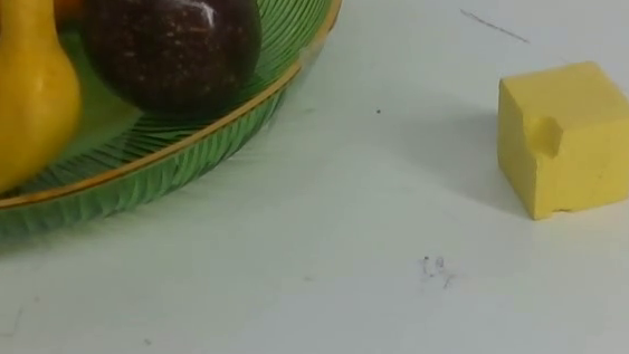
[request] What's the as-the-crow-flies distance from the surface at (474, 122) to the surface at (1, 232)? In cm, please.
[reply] About 16.9 cm, straight-line.
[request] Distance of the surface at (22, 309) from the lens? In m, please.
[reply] About 0.321 m from the camera.
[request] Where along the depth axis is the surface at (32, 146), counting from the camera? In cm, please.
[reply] Somewhere near 32.0 cm.
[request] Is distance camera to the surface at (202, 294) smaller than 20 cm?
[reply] no
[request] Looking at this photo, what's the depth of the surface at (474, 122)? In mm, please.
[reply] It's roughly 376 mm from the lens.
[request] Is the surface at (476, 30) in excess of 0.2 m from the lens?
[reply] yes
